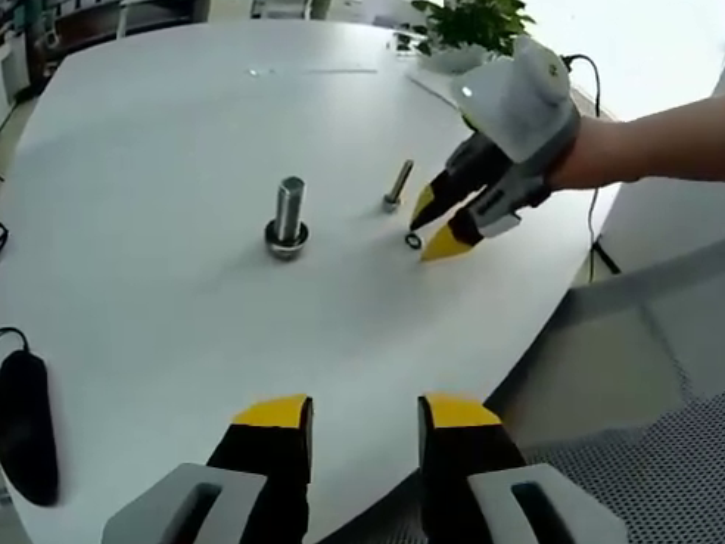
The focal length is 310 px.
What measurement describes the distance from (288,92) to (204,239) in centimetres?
33.6

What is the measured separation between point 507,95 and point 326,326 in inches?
7.85

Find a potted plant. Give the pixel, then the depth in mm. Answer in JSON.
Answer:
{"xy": [472, 19], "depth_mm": 695}

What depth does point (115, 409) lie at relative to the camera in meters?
0.14

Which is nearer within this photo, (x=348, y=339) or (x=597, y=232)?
(x=348, y=339)

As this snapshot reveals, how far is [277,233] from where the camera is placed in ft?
0.78

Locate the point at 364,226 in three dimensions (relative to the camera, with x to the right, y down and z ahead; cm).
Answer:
(0.2, -4.4, 30.0)

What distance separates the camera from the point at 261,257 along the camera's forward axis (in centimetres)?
24.7

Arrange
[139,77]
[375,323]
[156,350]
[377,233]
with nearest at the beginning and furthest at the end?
[156,350] < [375,323] < [377,233] < [139,77]

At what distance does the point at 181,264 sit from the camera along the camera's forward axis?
0.723 ft

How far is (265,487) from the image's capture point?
5.9 cm

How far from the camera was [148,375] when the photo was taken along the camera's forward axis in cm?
16.5

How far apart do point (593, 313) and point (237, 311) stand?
13.70 inches

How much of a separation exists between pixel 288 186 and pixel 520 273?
271mm

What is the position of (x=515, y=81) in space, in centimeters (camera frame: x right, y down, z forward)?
(9.0, -11.0, 14.2)

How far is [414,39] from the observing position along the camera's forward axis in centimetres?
75.2

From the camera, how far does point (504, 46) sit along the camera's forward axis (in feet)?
2.43

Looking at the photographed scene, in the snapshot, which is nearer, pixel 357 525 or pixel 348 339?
pixel 357 525
